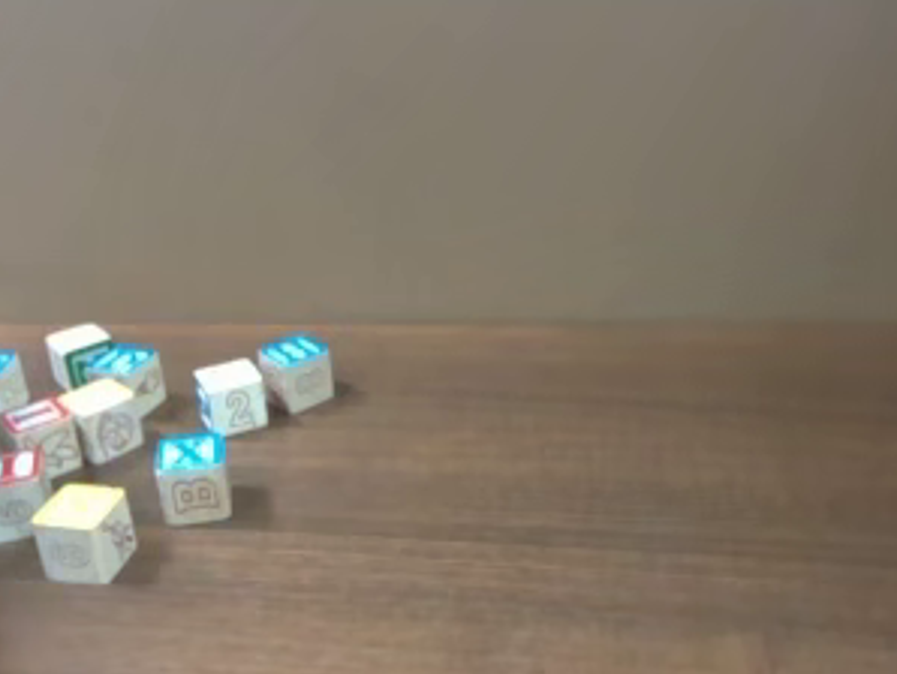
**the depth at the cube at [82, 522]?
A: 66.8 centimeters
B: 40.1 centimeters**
B: 40.1 centimeters

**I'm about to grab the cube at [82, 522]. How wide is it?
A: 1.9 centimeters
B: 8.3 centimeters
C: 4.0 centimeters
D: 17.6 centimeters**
C: 4.0 centimeters

